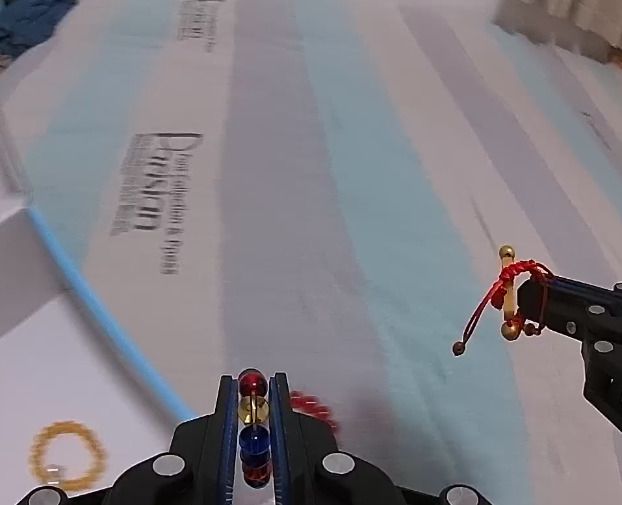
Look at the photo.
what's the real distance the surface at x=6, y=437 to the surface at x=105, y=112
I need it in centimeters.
51.3
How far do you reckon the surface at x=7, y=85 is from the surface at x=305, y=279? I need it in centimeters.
76.7
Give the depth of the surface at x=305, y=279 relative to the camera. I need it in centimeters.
39.9
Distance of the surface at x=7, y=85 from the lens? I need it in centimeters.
61.3
